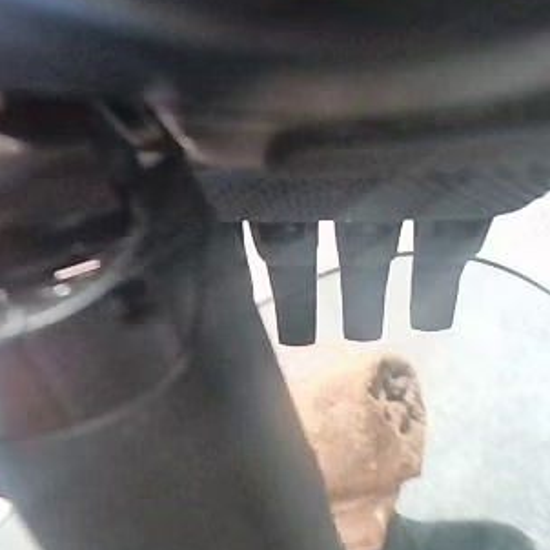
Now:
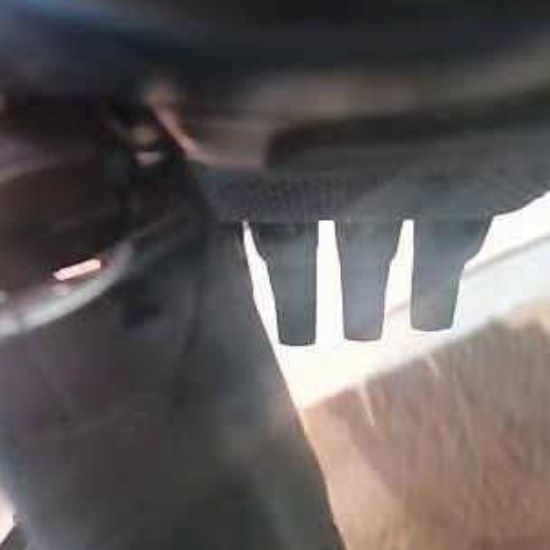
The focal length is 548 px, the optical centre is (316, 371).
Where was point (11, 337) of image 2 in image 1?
on the gripper
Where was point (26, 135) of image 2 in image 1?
on the gripper
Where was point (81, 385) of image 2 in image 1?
on the gripper
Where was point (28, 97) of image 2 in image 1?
on the gripper
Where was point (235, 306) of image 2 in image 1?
on the gripper
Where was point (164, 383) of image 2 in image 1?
on the gripper
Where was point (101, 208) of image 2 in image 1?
on the gripper
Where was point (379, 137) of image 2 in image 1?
on the gripper
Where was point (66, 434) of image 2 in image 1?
on the gripper
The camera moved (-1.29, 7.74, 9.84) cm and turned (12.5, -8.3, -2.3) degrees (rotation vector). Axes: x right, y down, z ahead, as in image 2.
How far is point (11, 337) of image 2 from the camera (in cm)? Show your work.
Match in image 1: it moves with the camera, so can't triangulate
Depth by eye ≈ 5.4 cm
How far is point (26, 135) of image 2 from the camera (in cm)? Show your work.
Match in image 1: it moves with the camera, so can't triangulate
Depth by eye ≈ 5.4 cm
